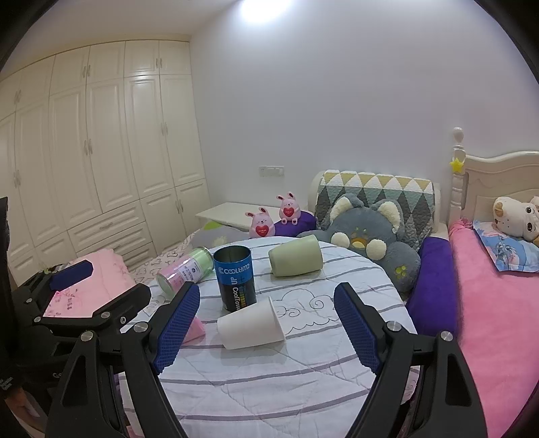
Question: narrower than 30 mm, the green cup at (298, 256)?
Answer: no

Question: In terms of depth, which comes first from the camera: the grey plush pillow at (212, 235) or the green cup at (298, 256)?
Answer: green cup

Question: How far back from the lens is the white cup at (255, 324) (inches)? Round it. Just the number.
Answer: 10

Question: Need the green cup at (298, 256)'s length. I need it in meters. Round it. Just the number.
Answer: 0.10

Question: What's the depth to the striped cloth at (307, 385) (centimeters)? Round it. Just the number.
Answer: 21

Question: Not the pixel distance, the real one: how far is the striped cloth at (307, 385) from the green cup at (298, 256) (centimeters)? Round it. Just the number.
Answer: 26

